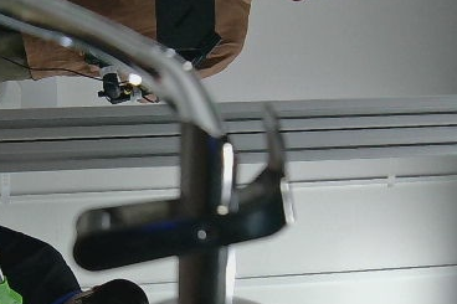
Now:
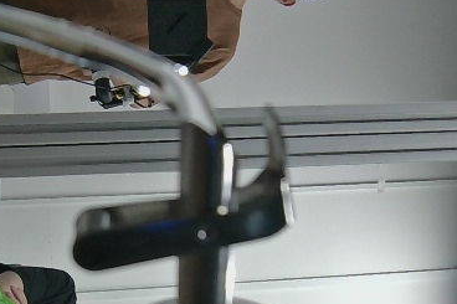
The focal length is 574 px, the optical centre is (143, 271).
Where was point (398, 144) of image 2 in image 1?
[407, 138]
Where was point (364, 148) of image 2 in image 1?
[373, 142]
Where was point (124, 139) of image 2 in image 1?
[133, 134]
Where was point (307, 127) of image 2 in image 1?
[316, 121]
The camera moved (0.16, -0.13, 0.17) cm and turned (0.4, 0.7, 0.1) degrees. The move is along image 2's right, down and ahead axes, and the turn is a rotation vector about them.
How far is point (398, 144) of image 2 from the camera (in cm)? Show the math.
Match in image 1: (407, 138)
Lens distortion: small
Corrected for the turn = (407, 138) rotated by (-0.4, -0.7, -0.1) degrees = (398, 142)
Shift in y = 142 - 144 = -2 px, too small to triangulate
Depth ≈ 60.2 cm
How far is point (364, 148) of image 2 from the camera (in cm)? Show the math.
Match in image 1: (373, 142)
Lens distortion: small
Corrected for the turn = (373, 142) rotated by (-0.4, -0.7, -0.1) degrees = (364, 146)
Shift in y = 146 - 148 = -2 px, too small to triangulate
Depth ≈ 60.0 cm
